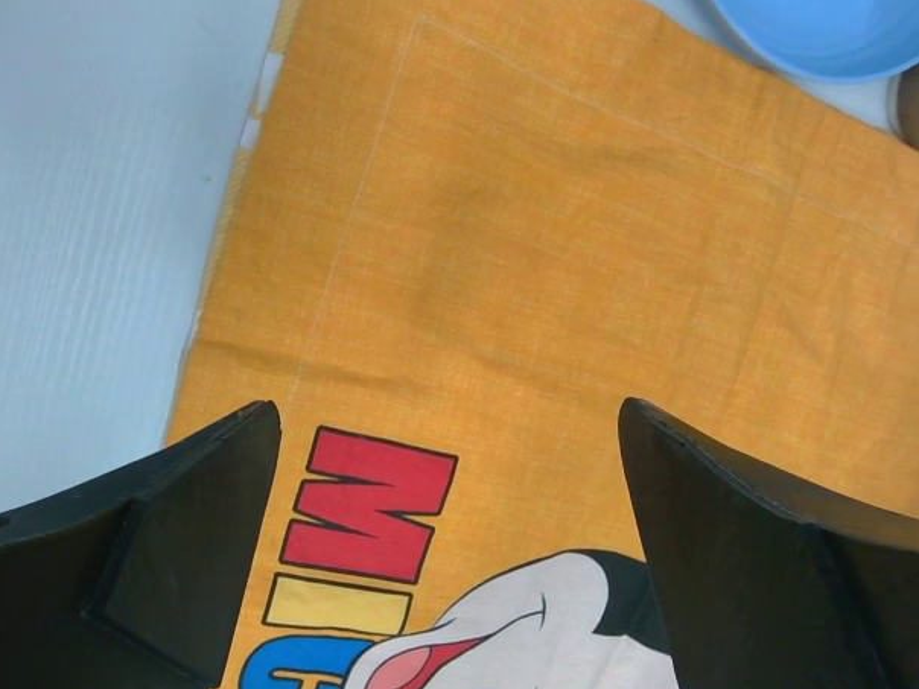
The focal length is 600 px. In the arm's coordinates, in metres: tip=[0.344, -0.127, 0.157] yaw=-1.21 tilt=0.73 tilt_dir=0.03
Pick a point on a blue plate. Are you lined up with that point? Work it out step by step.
Blue plate: at (842, 28)
Going straight down, the gripper lands at: (369, 330)
Error right in the image ≈ 0.242 m
Error up in the image ≈ 0.145 m
Image right, in the arm's axes = (cos(yaw), sin(yaw)) = (cos(-1.21), sin(-1.21)) = (0.353, -0.936)
Image up, in the arm's axes = (-sin(yaw), cos(yaw)) = (0.936, 0.353)
Move = error right × image right + error up × image up = 0.242 × (0.353, -0.936) + 0.145 × (0.936, 0.353) = (0.221, -0.175) m
New position = tip + move = (0.344, -0.127) + (0.221, -0.175) = (0.565, -0.302) m
Distance to move = √(0.221² + (-0.175)²) = 0.282 m
Lined up (within 0.02 m)? 0.282 ≥ 0.02, so no
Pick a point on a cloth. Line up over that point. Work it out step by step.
Cloth: at (531, 209)
Going straight down, the gripper lands at: (369, 330)
Error right in the image ≈ 0.080 m
Error up in the image ≈ 0.055 m
Image right, in the arm's axes = (cos(yaw), sin(yaw)) = (cos(-1.21), sin(-1.21)) = (0.353, -0.936)
Image up, in the arm's axes = (-sin(yaw), cos(yaw)) = (0.936, 0.353)
Move = error right × image right + error up × image up = 0.080 × (0.353, -0.936) + 0.055 × (0.936, 0.353) = (0.080, -0.055) m
New position = tip + move = (0.344, -0.127) + (0.080, -0.055) = (0.424, -0.182) m
Distance to move = √(0.080² + (-0.055)²) = 0.097 m
Lined up before the move (within 0.02 m)? 0.097 ≥ 0.02, so no
